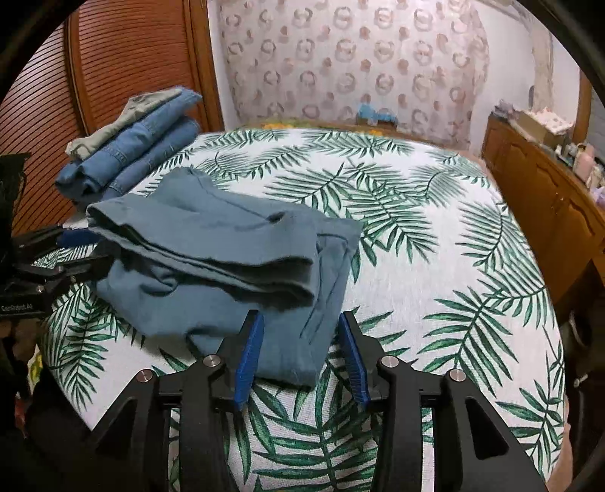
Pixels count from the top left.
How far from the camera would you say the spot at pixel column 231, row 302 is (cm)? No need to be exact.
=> 13 cm.
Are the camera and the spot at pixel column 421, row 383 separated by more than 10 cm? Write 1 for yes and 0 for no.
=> 0
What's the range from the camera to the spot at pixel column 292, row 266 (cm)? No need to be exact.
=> 13 cm.
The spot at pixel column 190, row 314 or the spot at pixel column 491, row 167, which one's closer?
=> The spot at pixel column 190, row 314.
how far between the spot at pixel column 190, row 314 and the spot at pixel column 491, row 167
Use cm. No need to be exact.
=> 207 cm.
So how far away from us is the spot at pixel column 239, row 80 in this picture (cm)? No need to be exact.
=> 160 cm.
